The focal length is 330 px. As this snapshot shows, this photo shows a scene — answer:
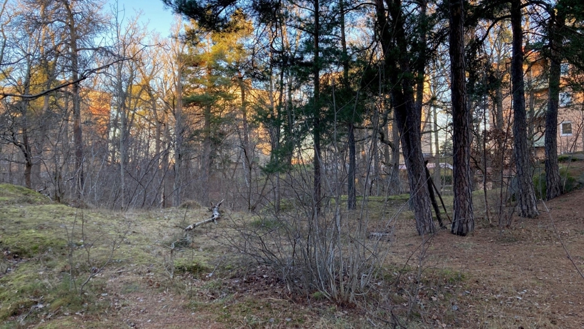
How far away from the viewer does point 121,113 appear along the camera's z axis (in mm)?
13188

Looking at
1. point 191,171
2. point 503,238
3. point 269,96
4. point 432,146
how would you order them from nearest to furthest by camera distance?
point 503,238 < point 269,96 < point 191,171 < point 432,146

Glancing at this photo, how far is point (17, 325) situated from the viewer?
259 centimetres

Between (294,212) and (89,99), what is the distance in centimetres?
1115

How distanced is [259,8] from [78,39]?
3.21 meters

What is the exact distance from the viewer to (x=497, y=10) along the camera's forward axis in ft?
21.6

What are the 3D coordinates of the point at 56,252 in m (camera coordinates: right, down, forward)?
(-2.95, 1.10, 4.16)

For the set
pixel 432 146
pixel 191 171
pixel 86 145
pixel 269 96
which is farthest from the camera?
pixel 432 146

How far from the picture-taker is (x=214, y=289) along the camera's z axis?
11.5 feet

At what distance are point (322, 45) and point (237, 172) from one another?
1105 centimetres

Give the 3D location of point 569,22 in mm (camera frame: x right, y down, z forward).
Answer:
(5359, -2747, 6445)

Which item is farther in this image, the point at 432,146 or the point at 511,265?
the point at 432,146

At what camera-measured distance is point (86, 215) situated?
6508 mm

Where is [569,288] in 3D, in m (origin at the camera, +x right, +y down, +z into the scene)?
(2.99, 1.33, 3.59)

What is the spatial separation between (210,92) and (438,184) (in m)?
11.7

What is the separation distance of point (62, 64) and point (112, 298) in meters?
3.72

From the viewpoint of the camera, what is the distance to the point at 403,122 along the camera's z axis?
19.9 ft

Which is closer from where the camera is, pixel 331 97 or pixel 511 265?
pixel 511 265

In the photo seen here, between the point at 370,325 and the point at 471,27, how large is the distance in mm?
6287

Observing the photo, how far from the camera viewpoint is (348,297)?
3061 millimetres

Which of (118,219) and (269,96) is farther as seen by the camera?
(269,96)

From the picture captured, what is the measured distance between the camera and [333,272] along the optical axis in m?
3.13

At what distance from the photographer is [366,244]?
3.43 m
